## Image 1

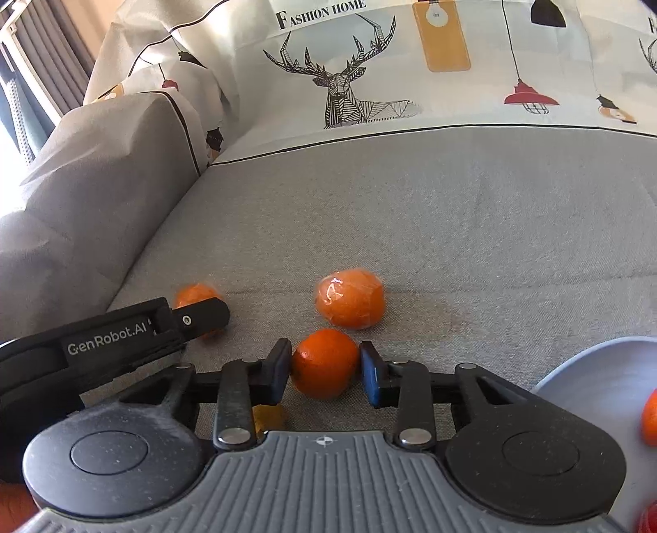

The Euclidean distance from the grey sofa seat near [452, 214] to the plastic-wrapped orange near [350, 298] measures 11.2 centimeters.
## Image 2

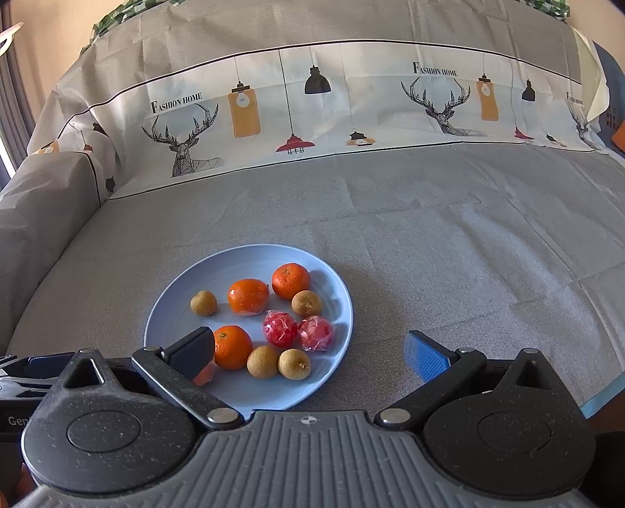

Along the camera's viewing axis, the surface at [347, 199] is 41.6 centimeters out.
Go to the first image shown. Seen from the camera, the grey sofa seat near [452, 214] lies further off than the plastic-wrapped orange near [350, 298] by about 4.8 centimeters.
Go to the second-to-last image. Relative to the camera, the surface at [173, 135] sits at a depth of 29.4 centimeters.
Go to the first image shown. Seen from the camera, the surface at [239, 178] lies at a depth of 33.9 centimeters.
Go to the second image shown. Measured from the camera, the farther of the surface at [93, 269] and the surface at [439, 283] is the surface at [93, 269].
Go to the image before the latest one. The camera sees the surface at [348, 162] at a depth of 29.6 centimeters.
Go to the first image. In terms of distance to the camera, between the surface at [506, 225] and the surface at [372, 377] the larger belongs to the surface at [506, 225].
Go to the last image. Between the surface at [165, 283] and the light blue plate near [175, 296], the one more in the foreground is the light blue plate near [175, 296].
